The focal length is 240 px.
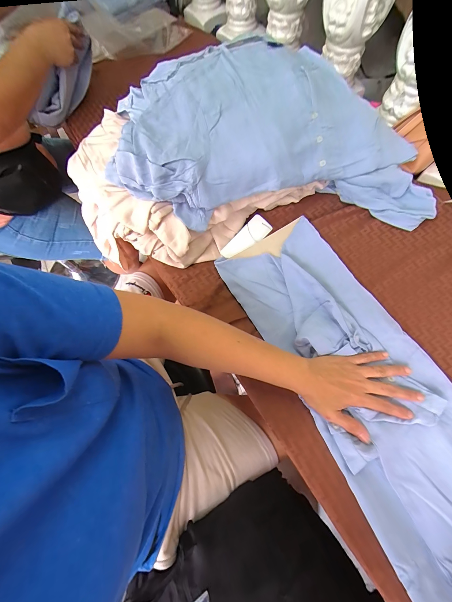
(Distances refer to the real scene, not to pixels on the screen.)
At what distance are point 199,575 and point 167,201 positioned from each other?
57.4 cm

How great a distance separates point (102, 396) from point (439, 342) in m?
0.522

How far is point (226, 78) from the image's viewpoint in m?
0.416

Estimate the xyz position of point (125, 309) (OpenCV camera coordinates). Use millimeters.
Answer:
(-108, 9, 260)

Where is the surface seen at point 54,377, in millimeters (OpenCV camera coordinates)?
(-162, 73, 229)

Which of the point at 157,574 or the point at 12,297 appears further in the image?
the point at 157,574

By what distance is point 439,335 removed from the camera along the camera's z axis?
0.413 metres

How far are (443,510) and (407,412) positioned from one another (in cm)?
12.4

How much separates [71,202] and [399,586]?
1.075m

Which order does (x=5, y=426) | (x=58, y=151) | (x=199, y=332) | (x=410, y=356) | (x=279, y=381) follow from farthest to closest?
(x=58, y=151) → (x=410, y=356) → (x=279, y=381) → (x=199, y=332) → (x=5, y=426)

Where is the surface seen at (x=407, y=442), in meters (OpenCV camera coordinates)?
(0.267, 0.207, 0.354)

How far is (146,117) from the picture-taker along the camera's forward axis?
17.07 inches

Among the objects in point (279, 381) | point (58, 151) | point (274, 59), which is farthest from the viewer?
point (58, 151)

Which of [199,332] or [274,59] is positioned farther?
[274,59]

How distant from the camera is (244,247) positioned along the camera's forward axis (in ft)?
1.603

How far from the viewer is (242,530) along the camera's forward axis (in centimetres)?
37.3

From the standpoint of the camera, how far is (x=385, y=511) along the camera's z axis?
333mm

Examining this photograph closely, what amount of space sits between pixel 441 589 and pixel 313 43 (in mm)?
1497

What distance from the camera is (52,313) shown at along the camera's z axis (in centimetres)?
21.3

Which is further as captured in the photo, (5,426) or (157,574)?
(157,574)

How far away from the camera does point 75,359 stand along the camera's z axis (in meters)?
0.241

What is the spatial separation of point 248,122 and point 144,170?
7.68 inches

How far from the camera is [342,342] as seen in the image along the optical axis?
1.273 feet
